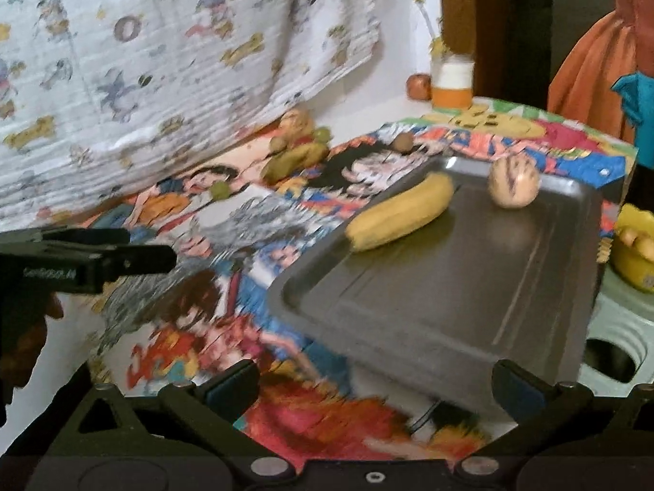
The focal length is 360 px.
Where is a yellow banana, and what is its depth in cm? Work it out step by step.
Location: (403, 219)
Edge pixels: (392, 197), (411, 233)
Span in pixels = sqrt((411 - 392)^2 + (233 - 197)^2) = 41 px
Actual span ≈ 3.3 cm
Distance = focal length * actual span / span in pixels = 360 * 3.3 / 41 = 29.0 cm
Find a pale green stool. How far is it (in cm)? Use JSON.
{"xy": [631, 330], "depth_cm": 59.1}
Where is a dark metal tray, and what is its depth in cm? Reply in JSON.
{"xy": [444, 291], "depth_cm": 24.7}
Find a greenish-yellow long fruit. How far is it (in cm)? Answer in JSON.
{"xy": [295, 159], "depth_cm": 41.0}
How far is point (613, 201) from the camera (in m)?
0.317
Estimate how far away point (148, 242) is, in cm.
32.5
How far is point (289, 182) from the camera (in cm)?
40.3
